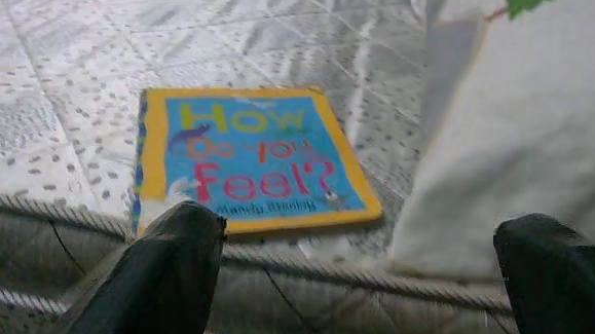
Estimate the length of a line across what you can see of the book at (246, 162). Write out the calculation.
Real span ≈ 17.5 cm
Endpoints: (137, 162), (358, 162)
Apparent span = 358 - 137 = 221 px
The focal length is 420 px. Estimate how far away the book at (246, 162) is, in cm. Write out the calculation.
Depth = focal length × real span / apparent span = 420 × 17.5 / 221 = 33.3 cm
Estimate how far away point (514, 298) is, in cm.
9.5
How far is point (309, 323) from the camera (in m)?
0.28
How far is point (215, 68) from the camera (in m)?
0.46
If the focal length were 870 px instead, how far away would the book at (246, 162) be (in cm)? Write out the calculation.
Depth = focal length × real span / apparent span = 870 × 17.5 / 221 = 68.9 cm
